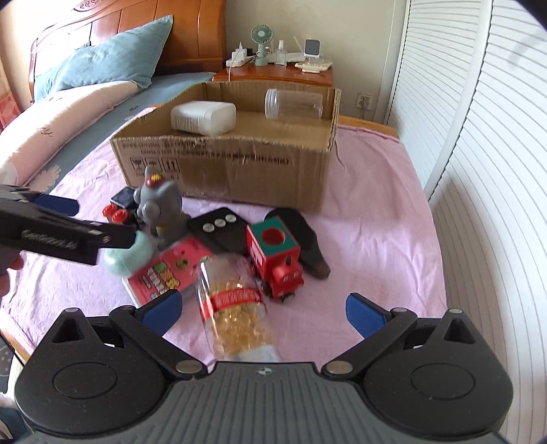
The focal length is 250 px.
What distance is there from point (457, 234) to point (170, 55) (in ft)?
4.384

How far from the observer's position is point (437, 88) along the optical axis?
0.570m

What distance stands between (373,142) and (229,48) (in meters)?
1.094

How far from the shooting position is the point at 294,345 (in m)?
0.175

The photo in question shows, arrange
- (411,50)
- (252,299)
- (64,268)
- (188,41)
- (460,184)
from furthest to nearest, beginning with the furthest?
(188,41) → (411,50) → (460,184) → (64,268) → (252,299)

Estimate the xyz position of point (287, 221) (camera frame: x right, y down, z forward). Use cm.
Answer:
(2.0, -1.3, 24.4)

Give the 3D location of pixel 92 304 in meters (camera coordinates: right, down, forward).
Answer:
(-0.163, 0.066, 0.192)

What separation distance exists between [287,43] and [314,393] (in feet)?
4.487

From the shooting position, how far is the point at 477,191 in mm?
368

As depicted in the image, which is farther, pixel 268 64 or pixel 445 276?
pixel 268 64

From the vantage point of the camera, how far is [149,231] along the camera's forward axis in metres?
0.250

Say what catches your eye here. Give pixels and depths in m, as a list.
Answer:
- wooden nightstand [280,73]: 0.863 m
- pink box [167,263]: 0.214 m
- black remote [218,225]: 0.236 m
- red toy train [277,252]: 0.175 m

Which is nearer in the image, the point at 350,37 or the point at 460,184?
the point at 460,184

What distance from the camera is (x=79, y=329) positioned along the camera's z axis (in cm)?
6.4

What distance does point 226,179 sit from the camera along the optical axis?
24.9cm

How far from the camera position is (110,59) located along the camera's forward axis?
765 millimetres

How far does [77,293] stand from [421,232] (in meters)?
0.369

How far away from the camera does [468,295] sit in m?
0.359
